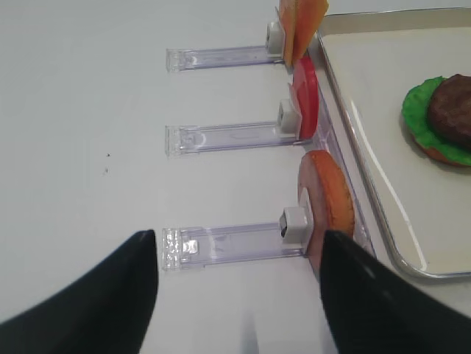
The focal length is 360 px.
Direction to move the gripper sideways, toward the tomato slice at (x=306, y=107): right.
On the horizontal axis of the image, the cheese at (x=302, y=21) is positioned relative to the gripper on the right.
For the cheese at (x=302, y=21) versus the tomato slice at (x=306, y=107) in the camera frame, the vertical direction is up.
